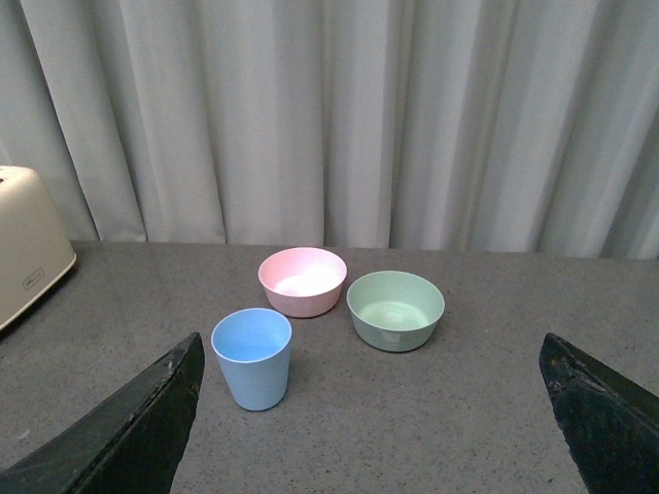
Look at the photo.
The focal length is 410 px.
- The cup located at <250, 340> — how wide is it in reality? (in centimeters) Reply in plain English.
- The real width of the cup located at <250, 340> is roughly 6.6 centimetres.
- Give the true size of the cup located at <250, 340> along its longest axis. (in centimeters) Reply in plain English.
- From one end to the other, the cup located at <250, 340> is roughly 10.1 centimetres.
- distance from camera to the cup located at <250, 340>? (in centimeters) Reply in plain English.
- Seen from the camera, the cup located at <250, 340> lies at a depth of 44.3 centimetres.
